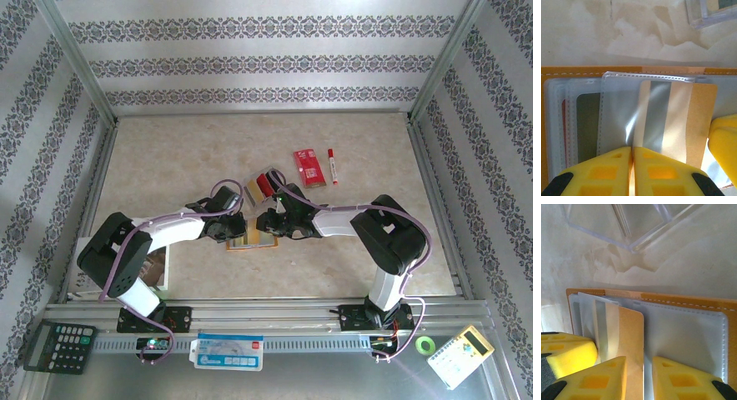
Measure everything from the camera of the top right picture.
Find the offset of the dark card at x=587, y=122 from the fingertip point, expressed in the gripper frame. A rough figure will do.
left: 21 millimeters, up: 24 millimeters and back: 3 millimeters
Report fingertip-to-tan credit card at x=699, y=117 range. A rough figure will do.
48 millimeters
